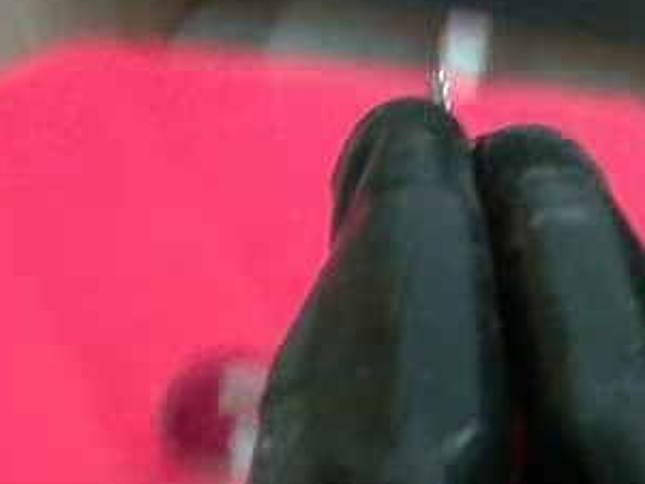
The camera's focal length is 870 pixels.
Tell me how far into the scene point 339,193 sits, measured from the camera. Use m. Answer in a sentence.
The camera is 0.077 m from point 339,193.
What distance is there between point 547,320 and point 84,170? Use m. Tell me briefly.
About 0.187 m apart.
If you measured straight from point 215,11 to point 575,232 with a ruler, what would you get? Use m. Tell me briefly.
Looks like 0.984 m.
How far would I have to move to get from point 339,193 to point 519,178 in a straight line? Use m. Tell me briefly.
~0.016 m
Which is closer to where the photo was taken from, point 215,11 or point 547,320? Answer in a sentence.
The closer one is point 547,320.
